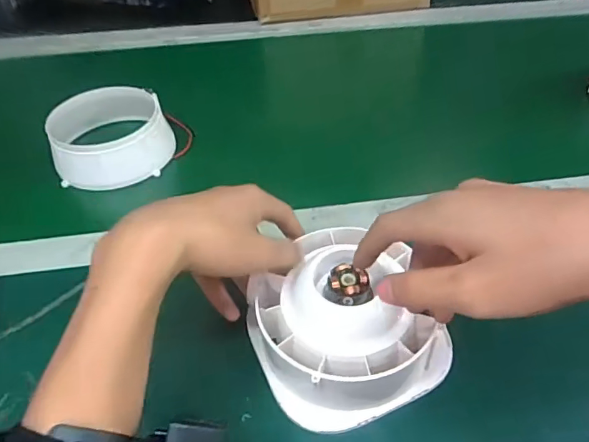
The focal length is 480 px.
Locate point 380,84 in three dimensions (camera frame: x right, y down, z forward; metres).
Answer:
(0.161, -0.248, 0.872)

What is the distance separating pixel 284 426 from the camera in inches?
12.64

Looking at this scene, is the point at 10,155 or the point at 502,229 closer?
the point at 502,229

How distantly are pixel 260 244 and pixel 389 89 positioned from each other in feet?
2.14

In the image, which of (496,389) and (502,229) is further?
(496,389)

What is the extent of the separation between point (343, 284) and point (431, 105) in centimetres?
64.7

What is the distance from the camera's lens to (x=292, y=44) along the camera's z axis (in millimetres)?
827

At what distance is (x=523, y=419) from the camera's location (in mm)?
316

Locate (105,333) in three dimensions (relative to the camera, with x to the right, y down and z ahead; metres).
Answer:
(-0.089, 0.054, 0.235)

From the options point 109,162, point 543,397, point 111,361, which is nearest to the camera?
point 111,361

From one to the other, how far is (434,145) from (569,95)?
0.24 m

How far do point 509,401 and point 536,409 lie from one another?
0.058 ft

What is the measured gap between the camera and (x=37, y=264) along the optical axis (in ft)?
1.49

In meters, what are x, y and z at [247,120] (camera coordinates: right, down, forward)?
(-0.081, -0.178, 0.871)

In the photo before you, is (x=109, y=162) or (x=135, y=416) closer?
(x=135, y=416)

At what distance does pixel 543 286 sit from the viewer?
19.7 cm

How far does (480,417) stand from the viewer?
326 millimetres

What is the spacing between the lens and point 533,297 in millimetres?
201

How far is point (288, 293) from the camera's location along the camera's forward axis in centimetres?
34.0

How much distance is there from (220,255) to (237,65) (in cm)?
62.2

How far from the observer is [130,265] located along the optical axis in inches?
9.86

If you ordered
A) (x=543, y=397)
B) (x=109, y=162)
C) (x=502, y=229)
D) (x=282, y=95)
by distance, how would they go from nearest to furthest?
(x=502, y=229), (x=543, y=397), (x=109, y=162), (x=282, y=95)

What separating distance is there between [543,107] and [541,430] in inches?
25.11
